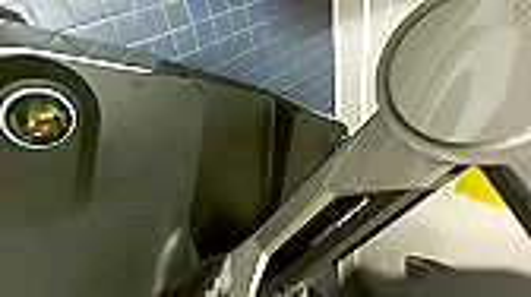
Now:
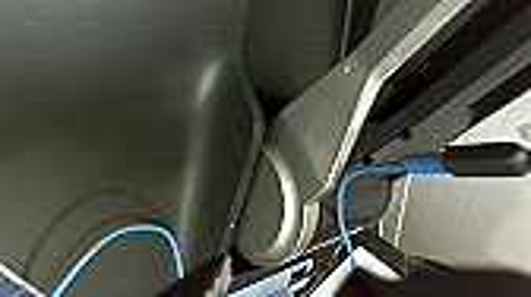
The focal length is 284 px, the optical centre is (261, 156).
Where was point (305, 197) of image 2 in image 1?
out of view
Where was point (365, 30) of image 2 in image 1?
[280, 178]
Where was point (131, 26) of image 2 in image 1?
[119, 237]
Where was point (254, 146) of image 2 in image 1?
[198, 293]
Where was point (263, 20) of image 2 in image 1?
[206, 193]
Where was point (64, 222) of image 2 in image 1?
out of view
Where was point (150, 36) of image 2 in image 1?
[131, 238]
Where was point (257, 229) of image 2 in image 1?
out of view
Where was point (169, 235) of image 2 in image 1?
out of view
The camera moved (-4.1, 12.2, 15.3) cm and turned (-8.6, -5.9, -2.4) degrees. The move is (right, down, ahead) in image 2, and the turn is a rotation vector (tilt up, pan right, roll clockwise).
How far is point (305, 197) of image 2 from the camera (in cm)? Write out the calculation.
In image 1: out of view, so can't triangulate
Depth ≈ 22.2 cm
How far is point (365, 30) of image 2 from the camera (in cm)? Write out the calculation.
In image 1: (280, 178)
Lens distortion: small
Without the rotation = (280, 178) rotated by (8.6, 5.9, 2.4) degrees = (310, 137)
Parallax in y = 137 - 30 = 107 px
Pixels from centre = 137 - 156 = -19 px
Depth = (focal length × move down - pixels from centre × move ahead) / parallax = (284 × 12.2 - (-19) × 15.3) / 107 = (3464.8 - (-290.7)) / 107 = 3755.5 / 107 = 35.1 cm
